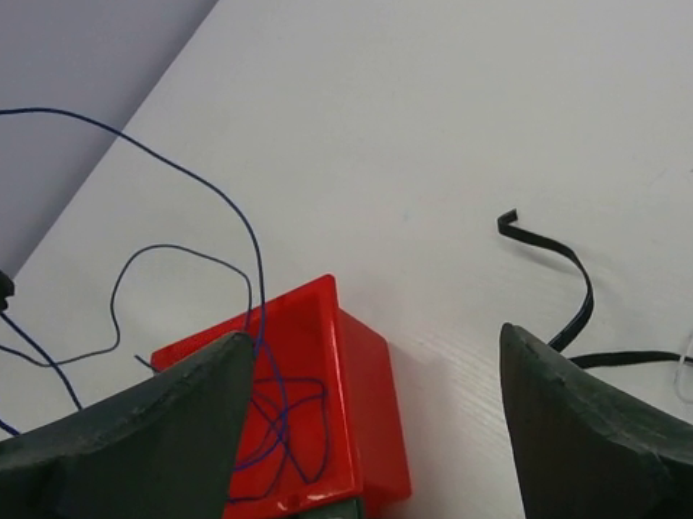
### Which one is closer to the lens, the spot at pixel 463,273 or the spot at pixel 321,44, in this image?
The spot at pixel 463,273, by the look of it.

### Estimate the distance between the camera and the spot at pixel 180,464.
Somewhere near 10 centimetres.

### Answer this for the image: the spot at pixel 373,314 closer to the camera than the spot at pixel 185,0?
Yes.

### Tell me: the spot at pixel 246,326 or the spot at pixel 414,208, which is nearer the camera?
Closer: the spot at pixel 246,326

